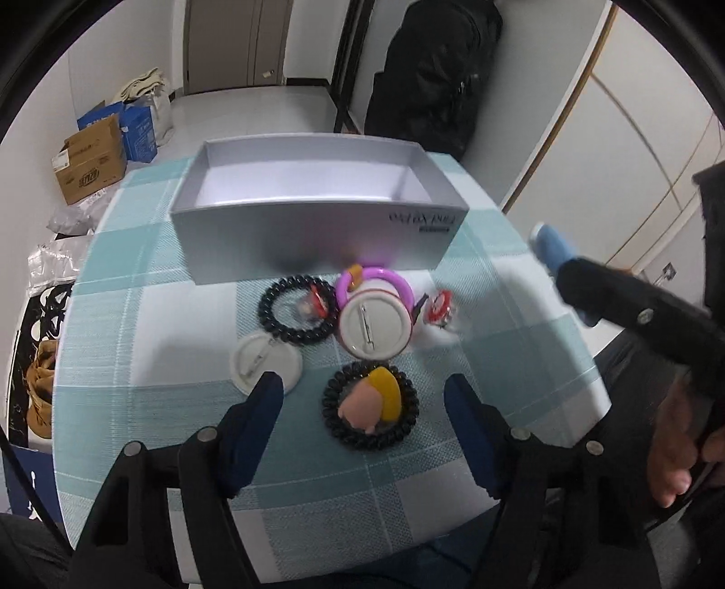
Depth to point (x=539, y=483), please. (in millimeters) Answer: Somewhere near 49 mm.
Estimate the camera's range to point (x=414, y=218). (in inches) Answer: Its depth is about 6.6 in.
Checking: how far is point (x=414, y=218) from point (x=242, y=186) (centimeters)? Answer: That's roughly 15.0 cm.
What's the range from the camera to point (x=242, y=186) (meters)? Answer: It's 0.208 m away.
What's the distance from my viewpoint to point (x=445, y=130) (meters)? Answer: Looks like 0.421 m.
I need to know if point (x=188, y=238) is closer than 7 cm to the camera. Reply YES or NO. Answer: NO.
